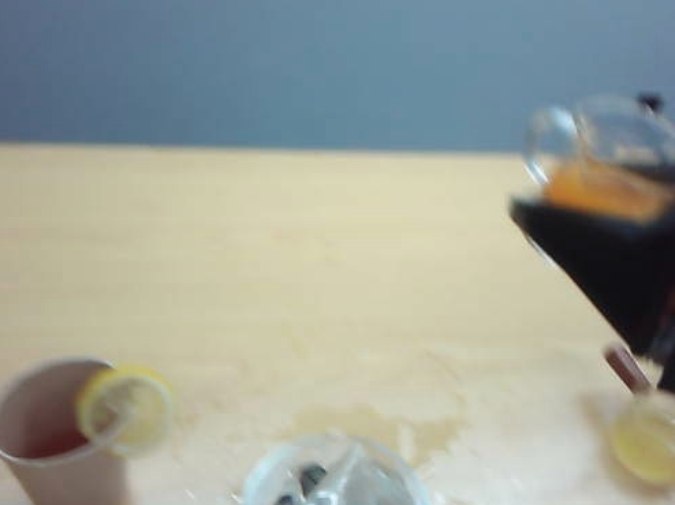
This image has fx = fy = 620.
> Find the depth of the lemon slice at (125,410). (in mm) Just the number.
352
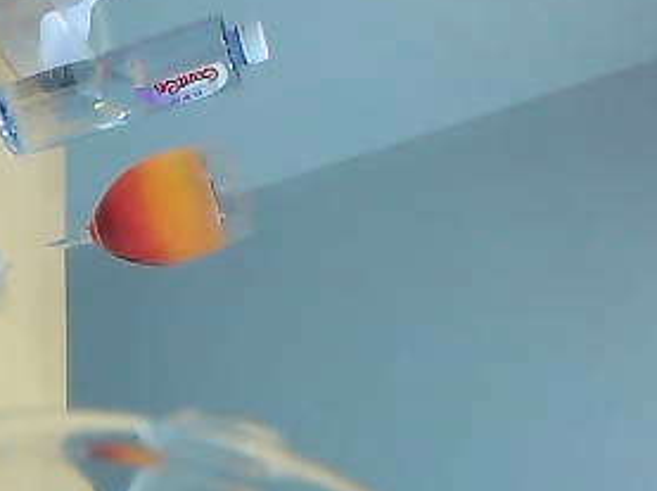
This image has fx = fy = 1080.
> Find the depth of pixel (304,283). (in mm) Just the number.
2377
